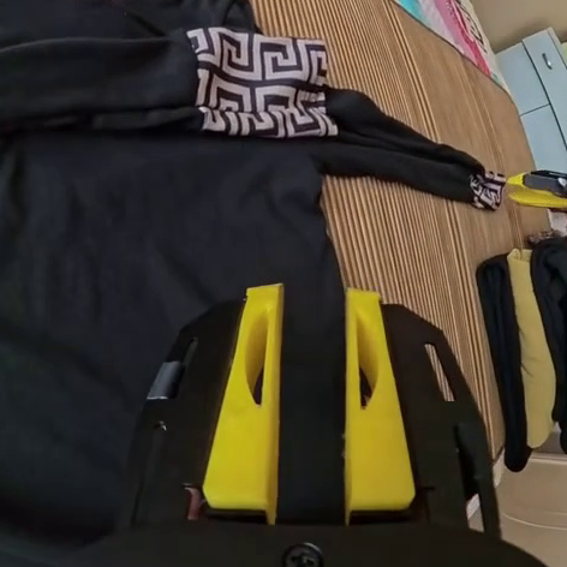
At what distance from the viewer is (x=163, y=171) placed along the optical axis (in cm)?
18.3

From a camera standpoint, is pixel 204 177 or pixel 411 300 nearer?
pixel 204 177

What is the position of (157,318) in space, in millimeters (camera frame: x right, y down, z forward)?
(-65, 18, 169)

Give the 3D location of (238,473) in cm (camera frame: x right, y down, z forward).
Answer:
(-1.0, 3.9, 6.4)

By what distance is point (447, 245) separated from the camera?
359 mm

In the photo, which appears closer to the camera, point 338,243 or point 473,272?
point 338,243

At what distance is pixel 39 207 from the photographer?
14.3 centimetres

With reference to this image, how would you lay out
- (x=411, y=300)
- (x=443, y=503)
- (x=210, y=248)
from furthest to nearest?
(x=411, y=300) → (x=210, y=248) → (x=443, y=503)

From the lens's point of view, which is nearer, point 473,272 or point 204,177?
point 204,177

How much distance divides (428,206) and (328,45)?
20.7 centimetres

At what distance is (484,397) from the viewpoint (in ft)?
1.169

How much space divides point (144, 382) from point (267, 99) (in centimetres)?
19.6

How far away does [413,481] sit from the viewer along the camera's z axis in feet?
0.198

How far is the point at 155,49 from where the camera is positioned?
17.6cm

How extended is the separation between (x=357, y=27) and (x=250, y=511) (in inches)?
18.80

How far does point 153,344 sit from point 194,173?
0.326 feet

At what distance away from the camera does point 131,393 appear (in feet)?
0.508

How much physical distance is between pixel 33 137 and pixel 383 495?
0.693ft

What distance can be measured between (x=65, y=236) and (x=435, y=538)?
18.2 centimetres

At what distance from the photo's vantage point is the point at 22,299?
0.133m

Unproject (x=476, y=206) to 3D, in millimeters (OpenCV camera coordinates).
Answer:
(273, -114, 428)

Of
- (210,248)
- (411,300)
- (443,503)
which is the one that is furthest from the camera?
(411,300)

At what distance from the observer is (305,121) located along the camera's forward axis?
23.1 cm
